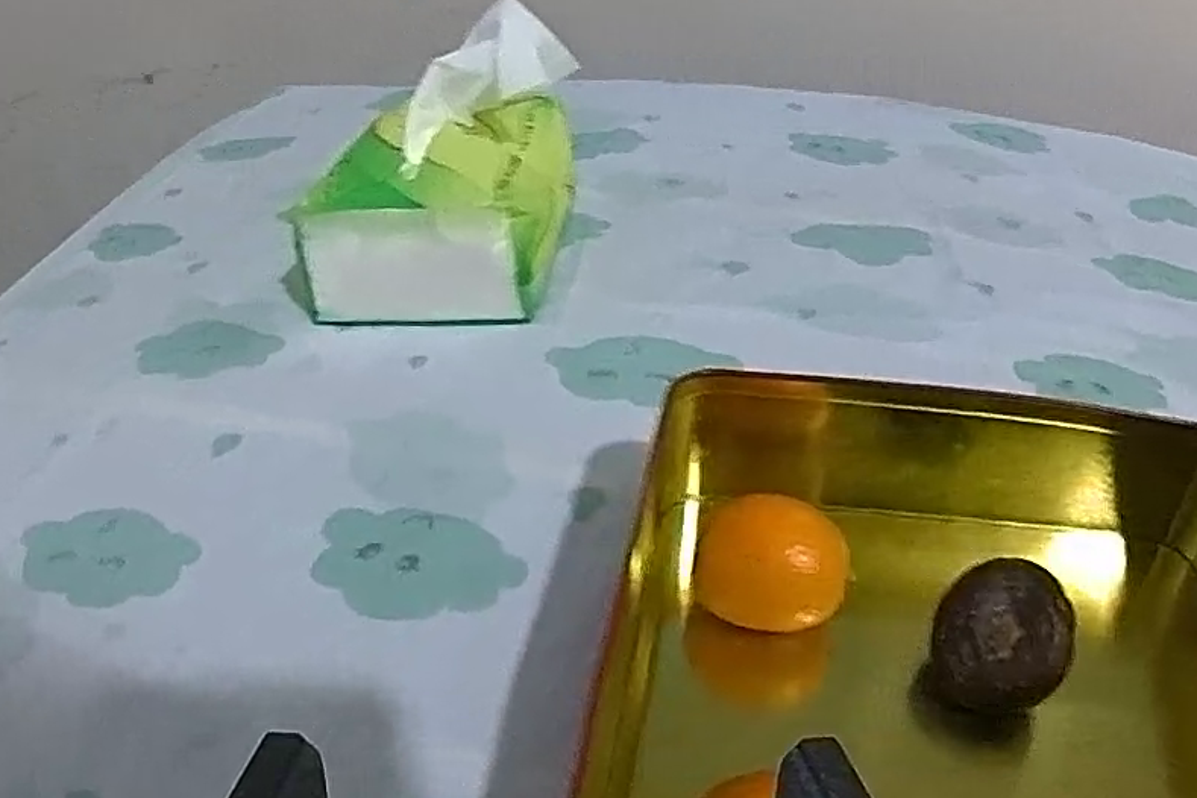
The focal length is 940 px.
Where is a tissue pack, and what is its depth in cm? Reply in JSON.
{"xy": [436, 217], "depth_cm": 34.6}
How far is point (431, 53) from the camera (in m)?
0.831
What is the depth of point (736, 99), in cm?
57.1
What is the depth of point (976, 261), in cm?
39.3
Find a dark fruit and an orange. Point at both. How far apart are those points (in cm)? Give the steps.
Dark fruit: at (1000, 634), depth ≈ 20.8 cm
Orange: at (772, 566), depth ≈ 22.8 cm
Offset in the image plane ≈ 5.7 cm
Depth offset = 22.8 - 20.8 = 2.0 cm
Total distance = √(offset in the image plane² + depth offset²) = √(5.7² + 2.0²) = 6.0 cm
